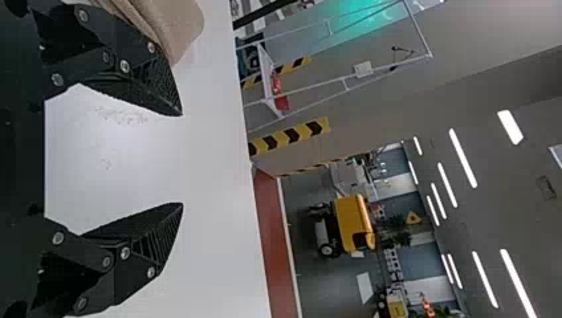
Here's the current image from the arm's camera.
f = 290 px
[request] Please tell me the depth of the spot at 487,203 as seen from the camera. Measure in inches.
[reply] Depth: 204.5 in.
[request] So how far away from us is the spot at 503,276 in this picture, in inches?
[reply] The spot at 503,276 sits about 221.6 in away.
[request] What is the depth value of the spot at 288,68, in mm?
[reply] That's 2518 mm.
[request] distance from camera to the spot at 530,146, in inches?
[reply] Around 127.5 in.
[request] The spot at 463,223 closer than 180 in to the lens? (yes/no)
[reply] No
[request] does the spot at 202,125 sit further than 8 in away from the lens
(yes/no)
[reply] Yes
